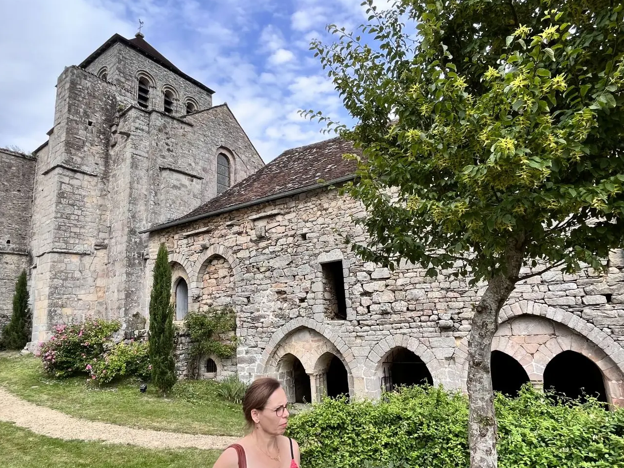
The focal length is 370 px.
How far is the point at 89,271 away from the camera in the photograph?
1349 cm

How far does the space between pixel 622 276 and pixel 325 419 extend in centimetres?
553

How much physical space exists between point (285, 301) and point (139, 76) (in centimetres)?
1479

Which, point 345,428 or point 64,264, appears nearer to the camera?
point 345,428

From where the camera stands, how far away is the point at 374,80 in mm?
3895

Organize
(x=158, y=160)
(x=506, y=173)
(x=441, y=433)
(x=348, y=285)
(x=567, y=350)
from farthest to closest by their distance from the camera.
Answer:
(x=158, y=160), (x=348, y=285), (x=567, y=350), (x=441, y=433), (x=506, y=173)

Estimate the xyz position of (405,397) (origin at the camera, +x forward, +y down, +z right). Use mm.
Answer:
(5593, 2491, 1410)

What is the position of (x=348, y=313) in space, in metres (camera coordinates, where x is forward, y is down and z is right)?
(8.45, 1.83, 0.82)

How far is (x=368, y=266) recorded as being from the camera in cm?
848

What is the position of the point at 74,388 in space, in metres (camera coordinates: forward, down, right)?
(9.48, 4.06, -6.24)

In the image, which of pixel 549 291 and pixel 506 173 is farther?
pixel 549 291

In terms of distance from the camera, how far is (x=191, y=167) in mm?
15123

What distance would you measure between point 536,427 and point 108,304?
43.7 feet

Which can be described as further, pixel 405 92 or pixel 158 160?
pixel 158 160

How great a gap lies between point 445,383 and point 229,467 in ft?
21.7

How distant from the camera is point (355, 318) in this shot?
8350 mm

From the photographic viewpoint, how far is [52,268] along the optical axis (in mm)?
12705

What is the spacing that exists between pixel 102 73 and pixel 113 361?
14088 mm

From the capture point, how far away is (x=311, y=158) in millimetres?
11711

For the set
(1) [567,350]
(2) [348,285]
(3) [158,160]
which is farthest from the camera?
(3) [158,160]

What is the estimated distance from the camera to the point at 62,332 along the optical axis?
10.7 m

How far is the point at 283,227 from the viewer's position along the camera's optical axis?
9.75m

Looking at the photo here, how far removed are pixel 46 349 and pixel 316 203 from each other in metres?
8.73
